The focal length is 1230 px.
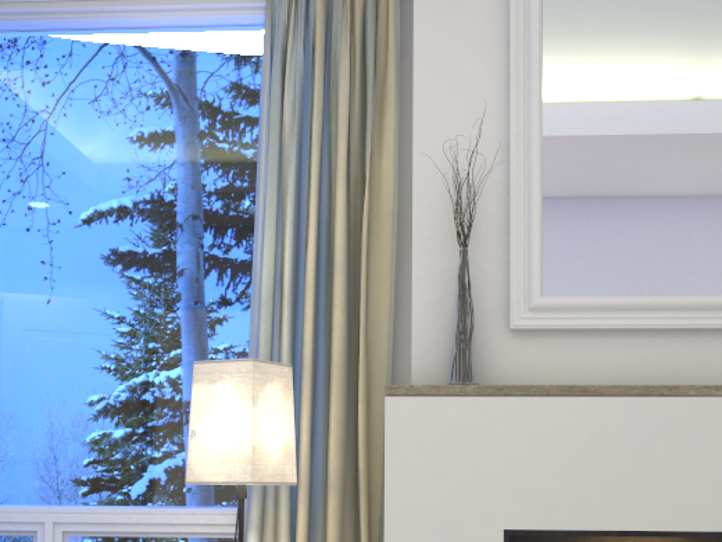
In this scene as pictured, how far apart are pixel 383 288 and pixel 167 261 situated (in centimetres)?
68

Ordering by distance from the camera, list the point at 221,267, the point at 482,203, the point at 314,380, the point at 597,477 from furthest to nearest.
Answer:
1. the point at 221,267
2. the point at 314,380
3. the point at 482,203
4. the point at 597,477

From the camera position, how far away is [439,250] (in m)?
3.18

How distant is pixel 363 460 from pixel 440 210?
730 millimetres

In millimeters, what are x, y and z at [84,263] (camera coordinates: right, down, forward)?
(-835, -21, 3734)

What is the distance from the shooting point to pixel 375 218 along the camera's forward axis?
3.54 m

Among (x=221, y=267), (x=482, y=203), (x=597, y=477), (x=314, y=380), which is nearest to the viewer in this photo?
(x=597, y=477)

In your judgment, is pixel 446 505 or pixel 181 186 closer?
pixel 446 505

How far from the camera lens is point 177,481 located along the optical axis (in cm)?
359

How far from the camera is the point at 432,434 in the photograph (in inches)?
118

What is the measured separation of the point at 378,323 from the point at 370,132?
54 centimetres

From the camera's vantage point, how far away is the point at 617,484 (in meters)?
2.94

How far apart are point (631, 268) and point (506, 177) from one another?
1.29ft

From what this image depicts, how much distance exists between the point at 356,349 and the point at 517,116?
2.61 feet

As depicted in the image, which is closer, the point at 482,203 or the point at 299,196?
the point at 482,203

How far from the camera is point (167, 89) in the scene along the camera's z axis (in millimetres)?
3808

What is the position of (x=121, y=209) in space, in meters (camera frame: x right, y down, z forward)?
(-0.72, -0.18, 3.75)

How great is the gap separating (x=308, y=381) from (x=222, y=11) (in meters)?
1.15

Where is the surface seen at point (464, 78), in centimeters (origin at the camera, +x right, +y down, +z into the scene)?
(27, -49, 325)

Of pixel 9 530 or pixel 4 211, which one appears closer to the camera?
pixel 9 530

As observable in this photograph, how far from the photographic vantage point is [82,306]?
12.2 feet

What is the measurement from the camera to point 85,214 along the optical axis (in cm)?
376

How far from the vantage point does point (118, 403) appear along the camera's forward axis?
3.65 meters
